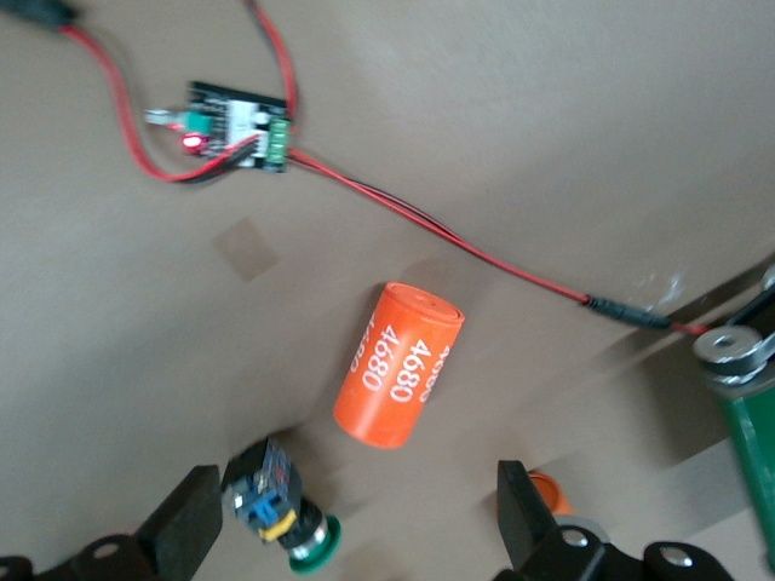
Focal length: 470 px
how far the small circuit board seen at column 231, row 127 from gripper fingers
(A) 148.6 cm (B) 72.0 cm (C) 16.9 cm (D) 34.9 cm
(C)
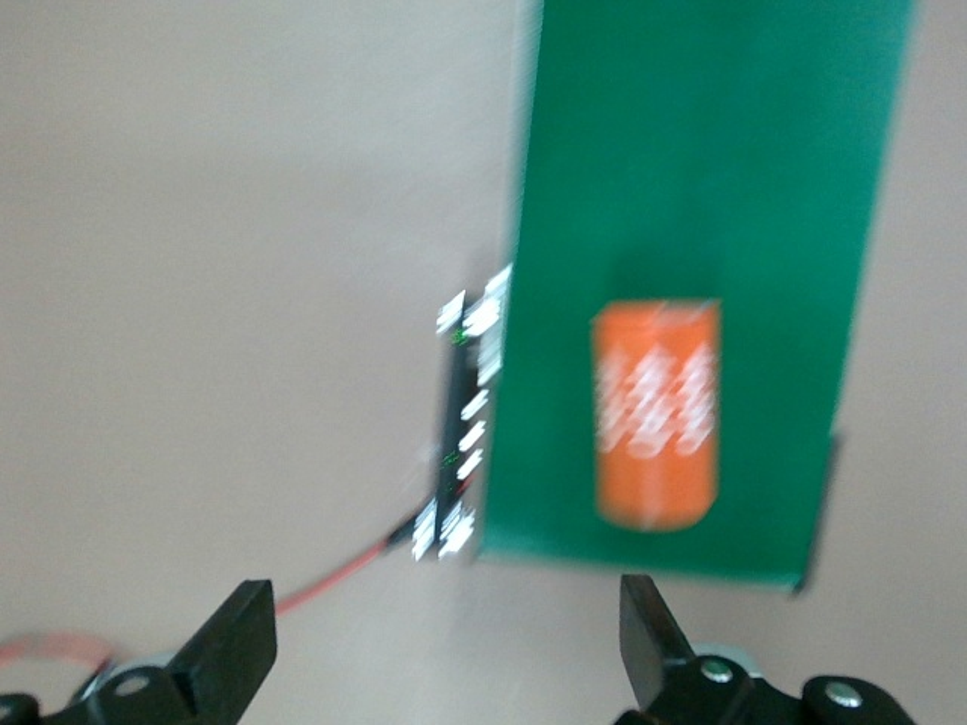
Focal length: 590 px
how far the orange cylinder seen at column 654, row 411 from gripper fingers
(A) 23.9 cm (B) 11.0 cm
(B)
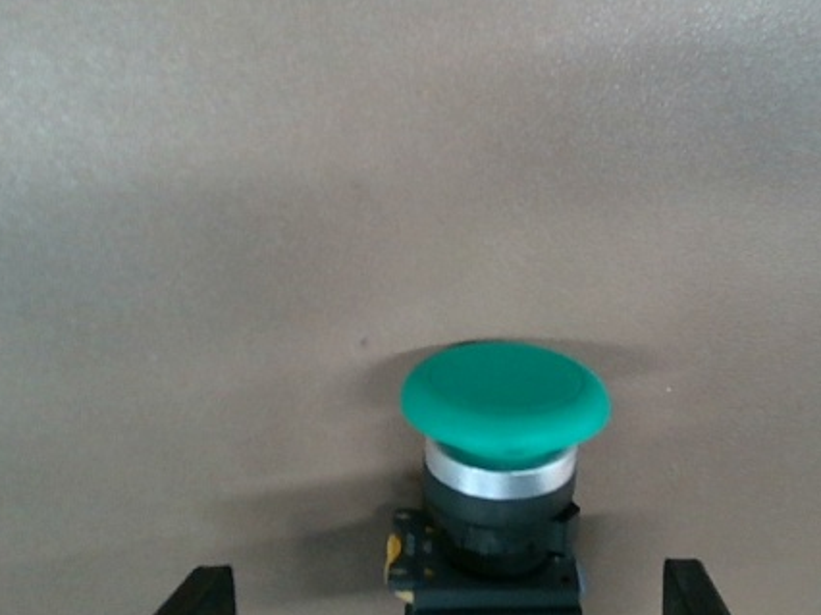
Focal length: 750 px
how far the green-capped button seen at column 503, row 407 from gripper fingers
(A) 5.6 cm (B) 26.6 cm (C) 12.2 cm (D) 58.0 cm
(A)
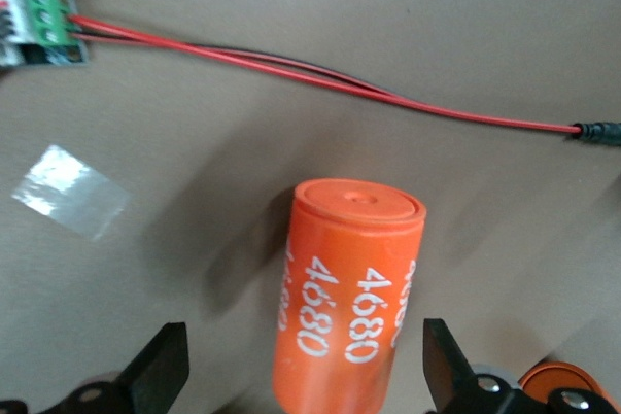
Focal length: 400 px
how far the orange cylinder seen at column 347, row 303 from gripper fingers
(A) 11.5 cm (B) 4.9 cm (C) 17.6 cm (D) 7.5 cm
(B)
